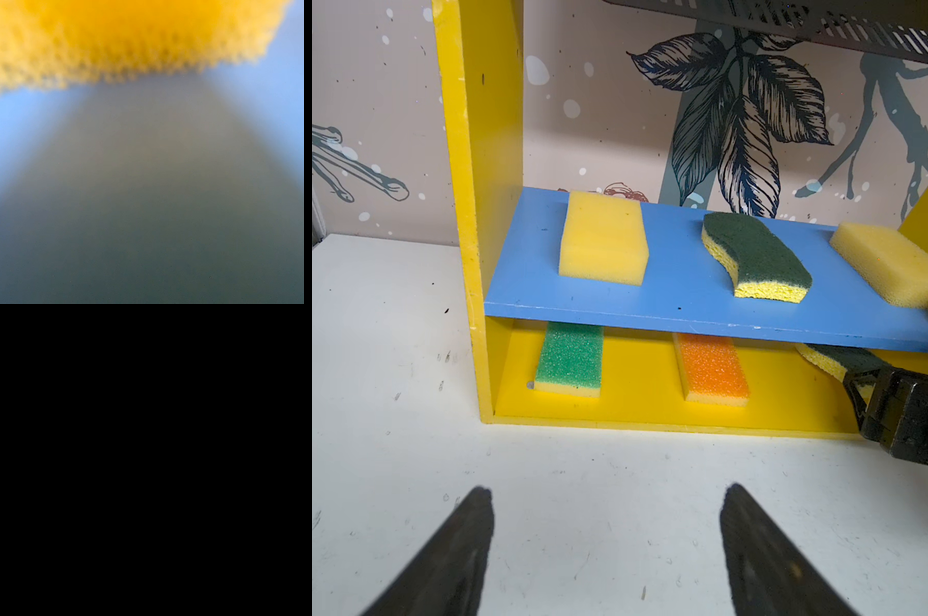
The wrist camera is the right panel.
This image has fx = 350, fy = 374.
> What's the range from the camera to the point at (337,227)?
Looks like 53.8 centimetres.
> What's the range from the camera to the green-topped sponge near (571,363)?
Looks like 36.8 centimetres.
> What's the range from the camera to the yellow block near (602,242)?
Looks like 27.9 centimetres.
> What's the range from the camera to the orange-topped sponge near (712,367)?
Looks like 40.1 centimetres.
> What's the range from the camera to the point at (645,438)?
Looks like 35.5 centimetres.
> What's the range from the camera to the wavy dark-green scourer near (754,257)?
Looks like 31.1 centimetres.
